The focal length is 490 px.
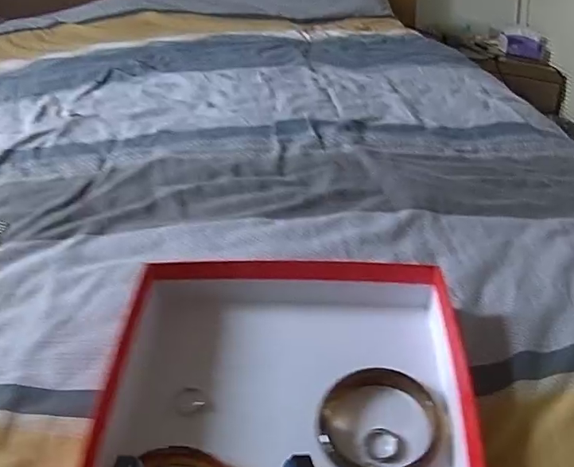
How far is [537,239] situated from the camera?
428 mm

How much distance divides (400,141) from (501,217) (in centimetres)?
19.7

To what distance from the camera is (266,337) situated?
0.325 meters

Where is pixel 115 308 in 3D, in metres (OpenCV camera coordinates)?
(-0.130, 0.055, 0.353)

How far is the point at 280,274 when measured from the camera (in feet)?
1.101

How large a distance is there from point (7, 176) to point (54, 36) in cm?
94.5

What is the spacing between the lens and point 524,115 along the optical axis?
730 millimetres

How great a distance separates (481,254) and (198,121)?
0.440 metres

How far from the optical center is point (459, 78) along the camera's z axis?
896 millimetres

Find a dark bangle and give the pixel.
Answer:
(384, 433)

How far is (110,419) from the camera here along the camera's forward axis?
24.9 cm

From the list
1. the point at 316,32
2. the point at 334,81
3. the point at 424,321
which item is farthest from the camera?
the point at 316,32

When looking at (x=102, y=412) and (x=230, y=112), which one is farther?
(x=230, y=112)

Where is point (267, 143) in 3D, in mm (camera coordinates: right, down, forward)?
(-22, -112, 602)

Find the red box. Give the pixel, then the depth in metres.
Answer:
[455, 356], 0.273 metres

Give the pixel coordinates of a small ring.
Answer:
[192, 401]

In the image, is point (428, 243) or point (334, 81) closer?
point (428, 243)

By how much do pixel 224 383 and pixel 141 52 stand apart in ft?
3.356

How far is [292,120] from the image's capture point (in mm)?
669

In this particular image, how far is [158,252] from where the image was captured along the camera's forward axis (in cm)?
40.9
